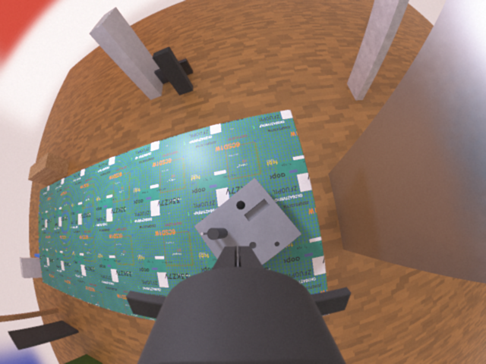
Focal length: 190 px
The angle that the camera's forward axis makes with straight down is 17 degrees.
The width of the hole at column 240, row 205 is 2cm.
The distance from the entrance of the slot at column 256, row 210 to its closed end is 1cm.
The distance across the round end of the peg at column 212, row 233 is 2cm.
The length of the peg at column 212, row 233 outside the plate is 6cm.
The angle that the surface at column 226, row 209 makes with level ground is 0 degrees.
